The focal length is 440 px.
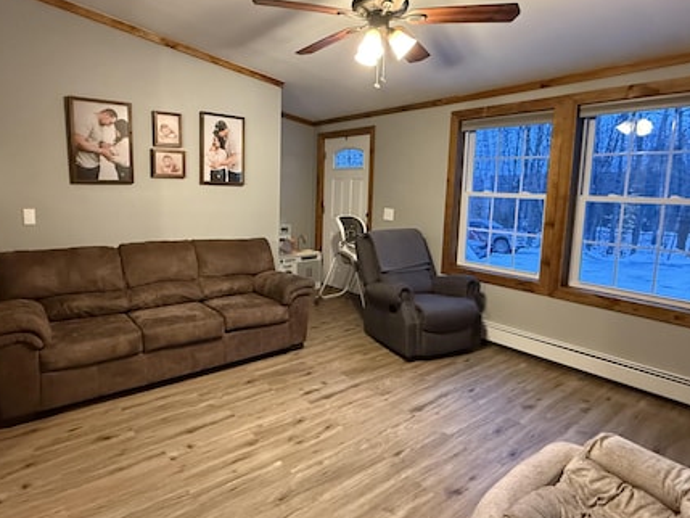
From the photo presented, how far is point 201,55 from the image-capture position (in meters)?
3.72

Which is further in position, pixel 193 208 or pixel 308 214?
pixel 308 214

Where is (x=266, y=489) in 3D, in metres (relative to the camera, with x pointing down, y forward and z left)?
(1.06, 2.08, 0.38)

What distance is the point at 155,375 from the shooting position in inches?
114

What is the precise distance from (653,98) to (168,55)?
3.69 metres

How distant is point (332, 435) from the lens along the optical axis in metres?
2.55

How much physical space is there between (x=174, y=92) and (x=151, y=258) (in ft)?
4.75

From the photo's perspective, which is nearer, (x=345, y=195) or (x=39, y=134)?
(x=39, y=134)

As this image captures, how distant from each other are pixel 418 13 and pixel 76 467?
108 inches

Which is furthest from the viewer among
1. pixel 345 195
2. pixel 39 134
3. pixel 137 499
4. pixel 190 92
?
pixel 345 195

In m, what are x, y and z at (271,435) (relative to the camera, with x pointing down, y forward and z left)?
(0.98, 2.51, 0.43)

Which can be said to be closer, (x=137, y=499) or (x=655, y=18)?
(x=137, y=499)

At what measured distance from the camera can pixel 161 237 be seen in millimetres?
3776

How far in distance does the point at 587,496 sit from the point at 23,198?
3771 mm

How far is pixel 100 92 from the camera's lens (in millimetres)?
3248

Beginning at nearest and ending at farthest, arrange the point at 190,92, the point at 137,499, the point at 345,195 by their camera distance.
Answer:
the point at 137,499
the point at 190,92
the point at 345,195

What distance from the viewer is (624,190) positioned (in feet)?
11.2

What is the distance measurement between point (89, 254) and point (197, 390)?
132 cm

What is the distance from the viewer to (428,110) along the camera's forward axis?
4.44 m

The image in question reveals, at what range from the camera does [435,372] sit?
3.50 m

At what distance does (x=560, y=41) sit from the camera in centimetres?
290

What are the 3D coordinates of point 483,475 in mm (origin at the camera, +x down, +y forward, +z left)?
(1064, 2319, -672)

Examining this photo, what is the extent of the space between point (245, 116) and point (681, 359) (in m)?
3.91
